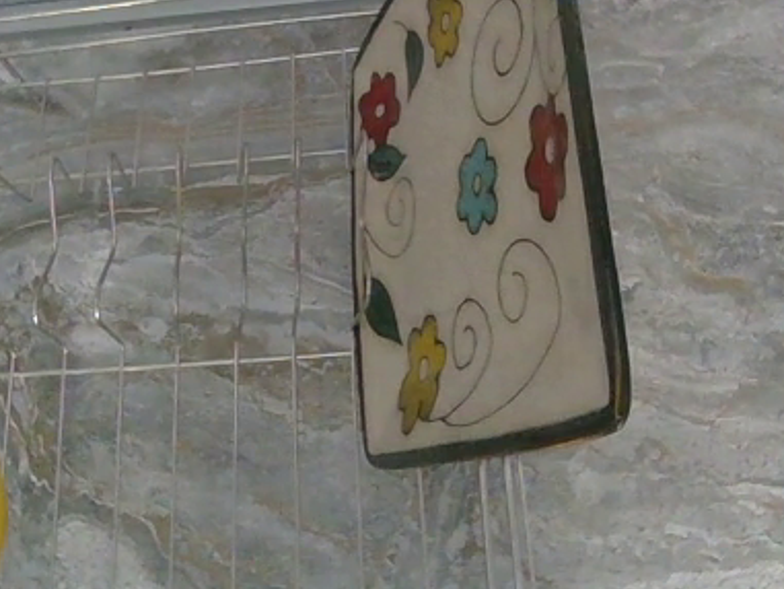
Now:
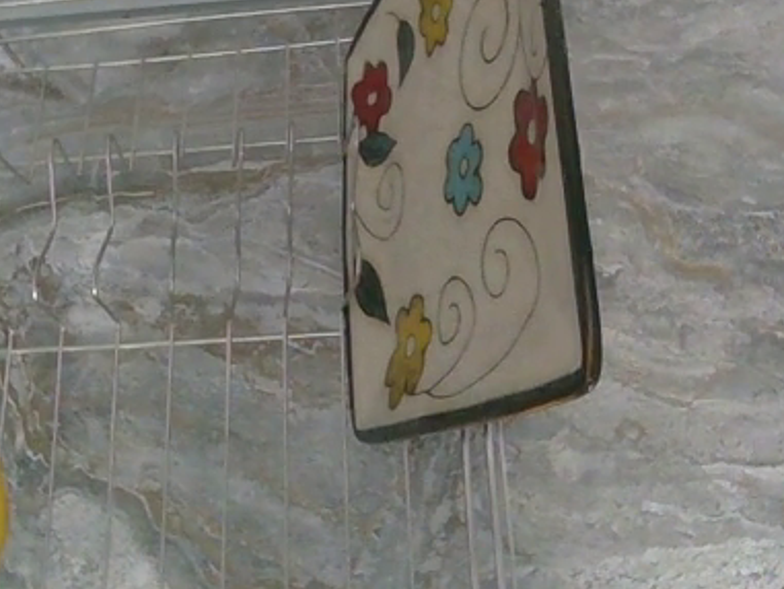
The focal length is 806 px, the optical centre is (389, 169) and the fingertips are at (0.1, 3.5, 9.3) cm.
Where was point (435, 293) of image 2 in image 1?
[449, 315]
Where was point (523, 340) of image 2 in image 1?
[545, 370]
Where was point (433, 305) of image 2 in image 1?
[446, 328]
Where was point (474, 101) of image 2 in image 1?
[487, 116]
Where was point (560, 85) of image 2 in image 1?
[581, 103]
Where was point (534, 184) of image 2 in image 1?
[553, 204]
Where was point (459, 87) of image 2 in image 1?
[472, 101]
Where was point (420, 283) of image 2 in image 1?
[433, 303]
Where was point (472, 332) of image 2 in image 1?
[489, 358]
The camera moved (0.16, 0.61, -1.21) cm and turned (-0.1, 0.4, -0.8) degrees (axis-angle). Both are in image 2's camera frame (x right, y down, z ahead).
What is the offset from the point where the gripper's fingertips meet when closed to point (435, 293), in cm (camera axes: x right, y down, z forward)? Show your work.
In image 1: (449, 315)
Lens distortion: small
Corrected for the turn = (449, 315) rotated by (0.1, -0.4, 0.8) degrees = (441, 314)
Shift in y = 314 - 293 = 21 px
Pixels from centre = 314 - 169 = 145 px
Depth = (focal length * move down - pixels from centre * move ahead) / shift = (806 * 0.61 - 145 * (-1.21)) / 21 = (491.66 - (-175.45)) / 21 = 667.11 / 21 = 31.8 cm
Right of the camera = (x - centre x) * depth / focal length = (435 - 389) * 31.8 / 806 = 1.8 cm
Down from the camera = (y - centre y) * depth / focal length = (293 - 169) * 31.8 / 806 = 4.9 cm
From the fingertips = (right, down, depth) - fingertips = (1.8, 4.9, 31.8) - (0.1, 3.5, 9.3) = (1.7, 1.4, 22.5) cm
Is that point where the fingertips would close? no
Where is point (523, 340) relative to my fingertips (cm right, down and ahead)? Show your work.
In image 1: (545, 370)
Lens distortion: small
Corrected for the turn = (545, 370) rotated by (0.1, -0.4, 0.8) degrees = (536, 370)
Shift in y = 370 - 340 = 30 px
Pixels from centre = 370 - 169 = 201 px
Depth = (focal length * move down - pixels from centre * move ahead) / shift = (806 * 0.61 - 201 * (-1.21)) / 30 = (491.66 - (-243.21)) / 30 = 734.87 / 30 = 24.5 cm
Right of the camera = (x - centre x) * depth / focal length = (523 - 389) * 24.5 / 806 = 4.1 cm
Down from the camera = (y - centre y) * depth / focal length = (340 - 169) * 24.5 / 806 = 5.2 cm
From the fingertips = (right, down, depth) - fingertips = (4.1, 5.2, 24.5) - (0.1, 3.5, 9.3) = (4.0, 1.7, 15.2) cm
Is that point where the fingertips would close? no
